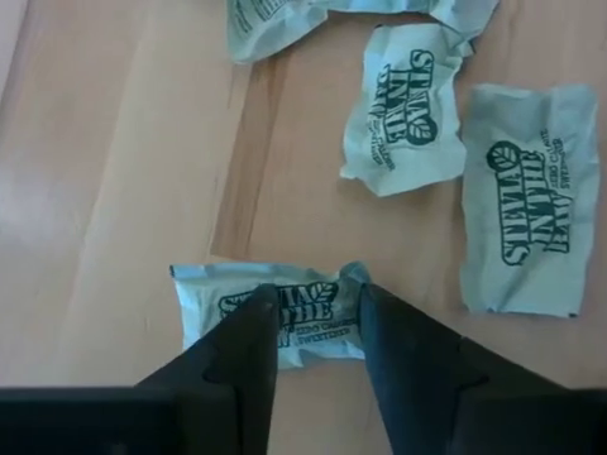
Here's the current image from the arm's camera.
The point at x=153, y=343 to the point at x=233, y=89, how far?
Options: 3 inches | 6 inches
3 inches
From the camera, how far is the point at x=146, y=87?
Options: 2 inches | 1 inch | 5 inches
5 inches
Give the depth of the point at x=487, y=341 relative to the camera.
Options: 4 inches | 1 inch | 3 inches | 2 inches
4 inches
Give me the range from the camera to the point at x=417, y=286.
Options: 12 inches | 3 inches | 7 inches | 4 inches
4 inches
